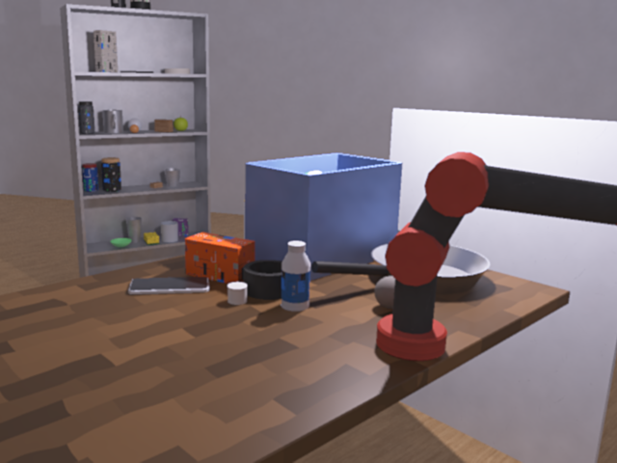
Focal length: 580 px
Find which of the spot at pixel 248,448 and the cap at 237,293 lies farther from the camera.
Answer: cap at 237,293
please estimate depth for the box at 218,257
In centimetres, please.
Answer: 116.4
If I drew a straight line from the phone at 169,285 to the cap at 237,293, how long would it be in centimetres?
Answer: 15.6
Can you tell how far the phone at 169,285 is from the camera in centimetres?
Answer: 111.9
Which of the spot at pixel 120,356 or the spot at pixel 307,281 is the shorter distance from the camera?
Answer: spot at pixel 120,356
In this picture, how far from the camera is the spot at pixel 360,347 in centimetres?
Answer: 91.1
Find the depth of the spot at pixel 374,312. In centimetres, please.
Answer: 105.3
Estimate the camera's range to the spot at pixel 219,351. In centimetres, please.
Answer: 87.8
